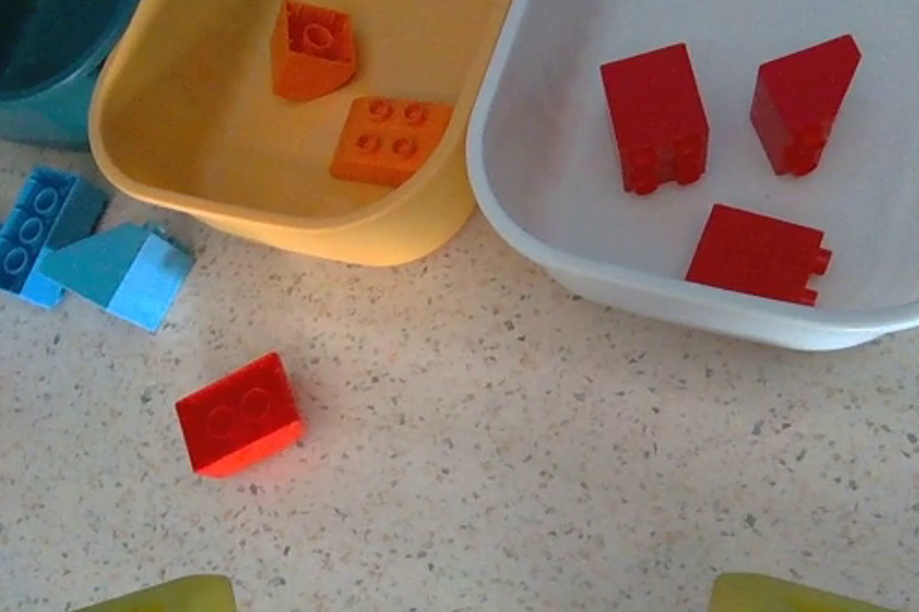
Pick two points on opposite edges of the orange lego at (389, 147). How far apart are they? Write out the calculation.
Physical span: about 3.5 cm
Endpoints: (384, 183), (396, 101)
Span in the image = sqrt((396 - 384)^2 + (183 - 101)^2) = 83 px
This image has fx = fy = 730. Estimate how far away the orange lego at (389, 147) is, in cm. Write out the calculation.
Depth = focal length * physical span / span in the image = 730 * 3.5 / 83 = 30.8 cm
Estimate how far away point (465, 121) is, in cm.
24.1
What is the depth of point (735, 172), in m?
0.276
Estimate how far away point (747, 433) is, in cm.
25.1
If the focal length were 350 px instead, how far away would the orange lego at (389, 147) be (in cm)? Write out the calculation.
Depth = focal length * physical span / span in the image = 350 * 3.5 / 83 = 14.8 cm
